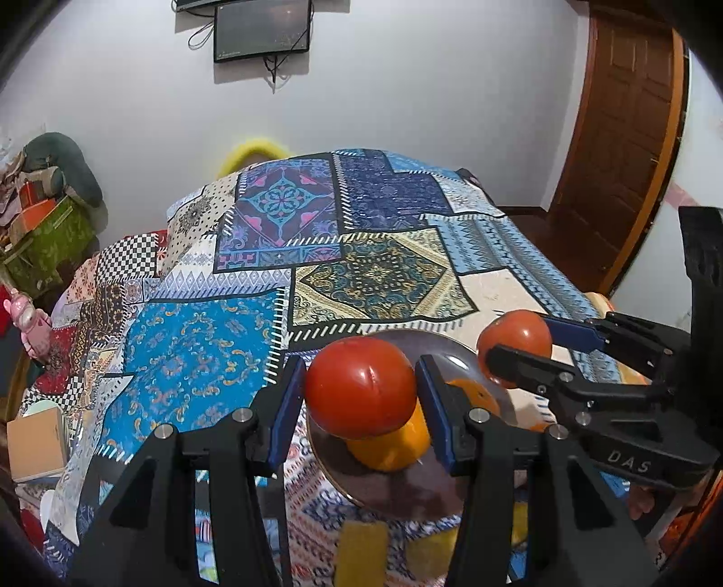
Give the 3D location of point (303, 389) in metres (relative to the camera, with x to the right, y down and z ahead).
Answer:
(-0.024, 0.040, 0.106)

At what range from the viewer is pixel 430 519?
147mm

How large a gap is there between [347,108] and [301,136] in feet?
0.834

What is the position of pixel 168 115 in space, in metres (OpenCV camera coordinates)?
(-0.857, -0.778, 0.813)

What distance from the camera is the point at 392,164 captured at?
0.581 m

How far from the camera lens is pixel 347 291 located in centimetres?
36.8

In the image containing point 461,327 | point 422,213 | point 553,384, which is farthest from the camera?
point 422,213

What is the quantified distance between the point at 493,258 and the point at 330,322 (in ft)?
0.949

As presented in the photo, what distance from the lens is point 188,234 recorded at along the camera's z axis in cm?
45.9

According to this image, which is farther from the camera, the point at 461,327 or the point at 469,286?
the point at 469,286

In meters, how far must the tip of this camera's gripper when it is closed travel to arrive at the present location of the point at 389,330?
0.167

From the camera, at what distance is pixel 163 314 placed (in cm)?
33.0

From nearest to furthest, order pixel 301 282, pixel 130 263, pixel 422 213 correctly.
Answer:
1. pixel 301 282
2. pixel 422 213
3. pixel 130 263

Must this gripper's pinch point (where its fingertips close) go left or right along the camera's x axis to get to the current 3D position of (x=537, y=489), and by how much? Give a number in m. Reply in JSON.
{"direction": "right", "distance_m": 0.048}

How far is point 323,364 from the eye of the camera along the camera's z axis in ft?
0.350

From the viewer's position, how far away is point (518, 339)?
0.435ft

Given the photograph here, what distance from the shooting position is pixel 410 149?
1.338 meters

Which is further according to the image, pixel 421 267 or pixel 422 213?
pixel 422 213

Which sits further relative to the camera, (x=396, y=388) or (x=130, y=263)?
(x=130, y=263)

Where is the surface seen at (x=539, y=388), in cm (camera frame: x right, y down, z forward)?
(8.1, 4.4, 10.3)

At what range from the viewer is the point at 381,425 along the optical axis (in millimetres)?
100

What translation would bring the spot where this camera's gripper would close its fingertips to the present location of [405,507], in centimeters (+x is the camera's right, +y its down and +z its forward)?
(3.2, 12.6, 2.8)

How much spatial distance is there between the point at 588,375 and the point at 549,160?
2.112 meters

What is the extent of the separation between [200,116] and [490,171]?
1.700 m

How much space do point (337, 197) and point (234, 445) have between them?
457 mm

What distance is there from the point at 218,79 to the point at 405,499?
1.397 m

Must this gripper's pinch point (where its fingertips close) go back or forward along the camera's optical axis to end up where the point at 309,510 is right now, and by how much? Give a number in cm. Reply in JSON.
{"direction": "forward", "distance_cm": 3.2}
